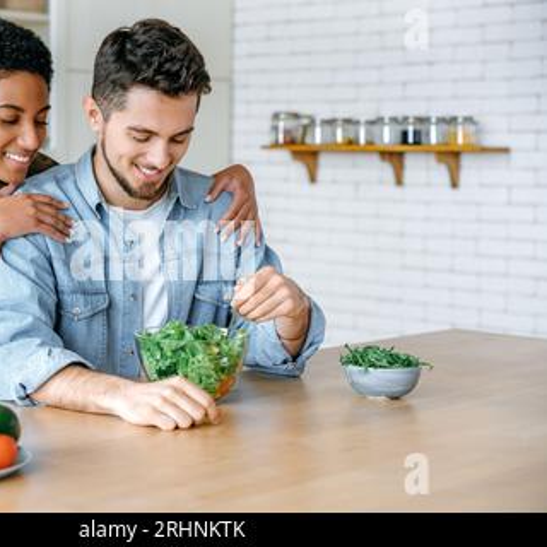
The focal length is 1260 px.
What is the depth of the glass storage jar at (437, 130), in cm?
552.7
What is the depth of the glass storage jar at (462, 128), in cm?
542.6
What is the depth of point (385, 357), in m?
2.723
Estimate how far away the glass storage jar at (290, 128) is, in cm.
613.7
